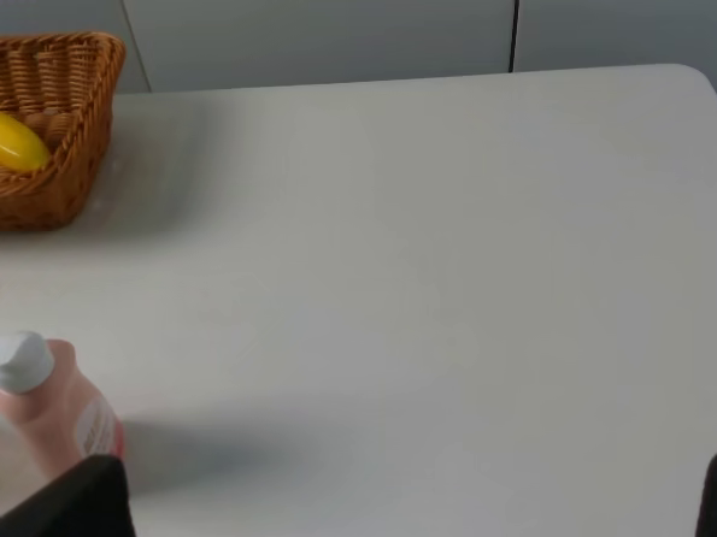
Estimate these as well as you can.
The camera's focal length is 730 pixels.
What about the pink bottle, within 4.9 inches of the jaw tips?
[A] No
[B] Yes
A
